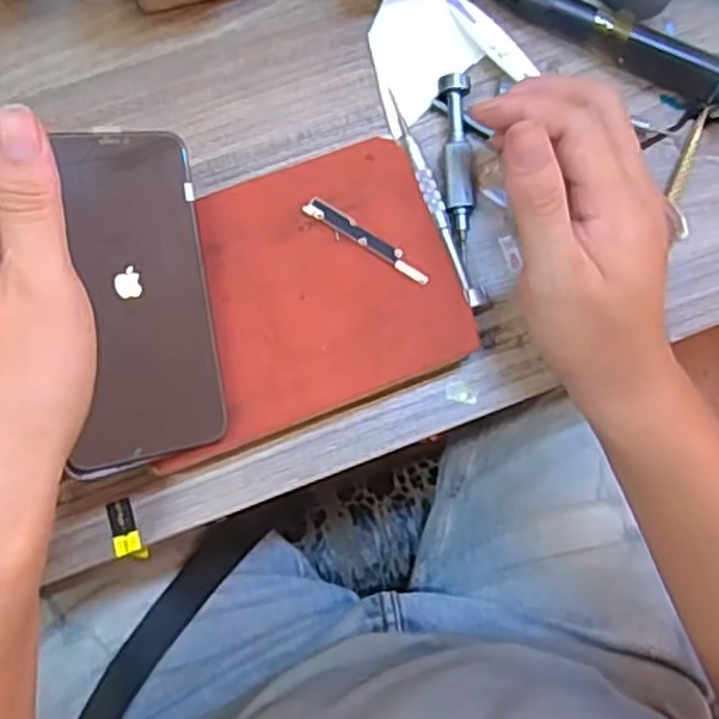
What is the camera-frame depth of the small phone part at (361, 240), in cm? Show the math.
Edges: (306, 203), (429, 279)
Real span across the line of sight ≈ 6.8 cm
Span in the image = sqrt((429 - 306)^2 + (279 - 203)^2) = 145 px
Focal length ≈ 800 px
Distance from the camera = focal length * real span / span in the image = 800 * 6.8 / 145 = 37.5 cm
